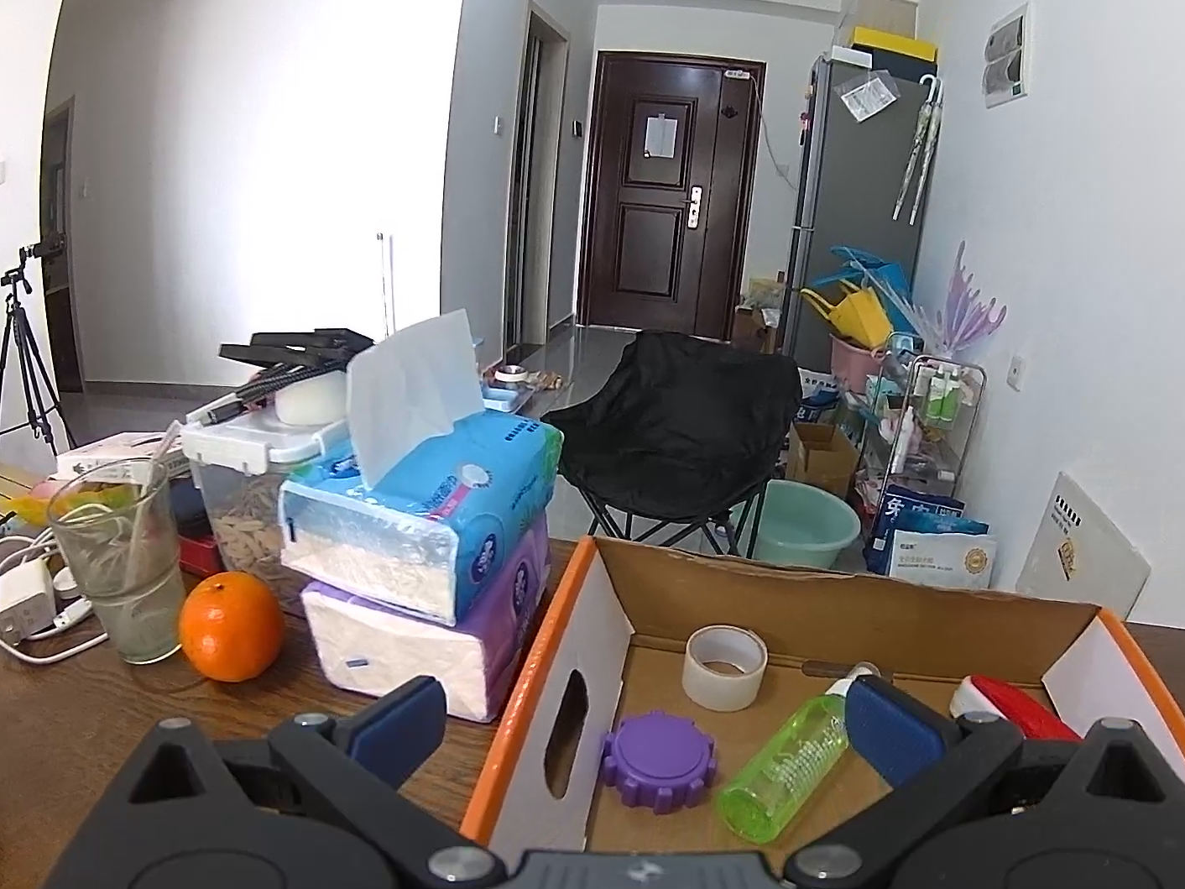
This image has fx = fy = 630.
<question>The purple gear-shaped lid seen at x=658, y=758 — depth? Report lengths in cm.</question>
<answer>27.3 centimeters from the camera.</answer>
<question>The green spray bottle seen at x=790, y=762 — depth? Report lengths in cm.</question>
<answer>25.9 centimeters from the camera.</answer>
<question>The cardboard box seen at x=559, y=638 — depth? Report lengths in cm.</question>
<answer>26.8 centimeters from the camera.</answer>
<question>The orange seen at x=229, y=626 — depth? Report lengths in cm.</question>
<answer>27.6 centimeters from the camera.</answer>
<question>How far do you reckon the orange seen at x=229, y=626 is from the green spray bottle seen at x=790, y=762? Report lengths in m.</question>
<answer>Straight line: 0.290 meters.</answer>
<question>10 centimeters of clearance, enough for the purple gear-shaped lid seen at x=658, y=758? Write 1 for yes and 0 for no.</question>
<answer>1</answer>
